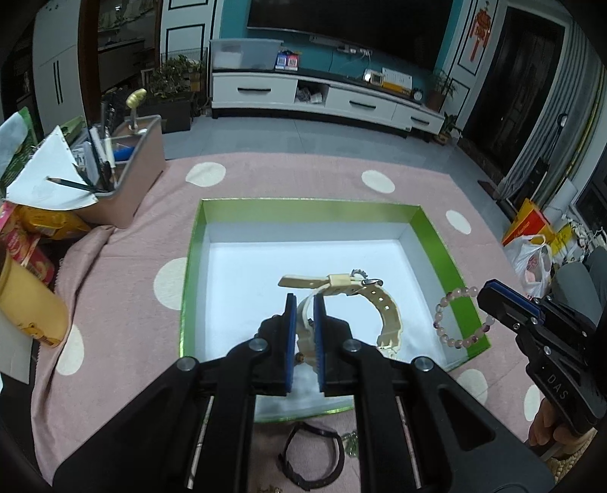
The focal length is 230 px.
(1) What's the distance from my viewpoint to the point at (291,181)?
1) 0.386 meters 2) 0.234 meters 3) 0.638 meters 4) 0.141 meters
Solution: 1) 0.386 meters
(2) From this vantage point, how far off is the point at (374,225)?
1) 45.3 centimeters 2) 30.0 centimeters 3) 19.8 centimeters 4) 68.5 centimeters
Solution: 2) 30.0 centimeters
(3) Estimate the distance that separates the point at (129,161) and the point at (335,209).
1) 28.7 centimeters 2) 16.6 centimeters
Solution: 1) 28.7 centimeters
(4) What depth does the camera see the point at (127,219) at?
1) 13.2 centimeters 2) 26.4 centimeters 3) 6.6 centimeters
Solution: 2) 26.4 centimeters
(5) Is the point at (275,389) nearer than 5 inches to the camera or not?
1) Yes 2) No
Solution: 1) Yes
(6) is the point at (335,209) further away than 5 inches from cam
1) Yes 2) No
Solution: 1) Yes
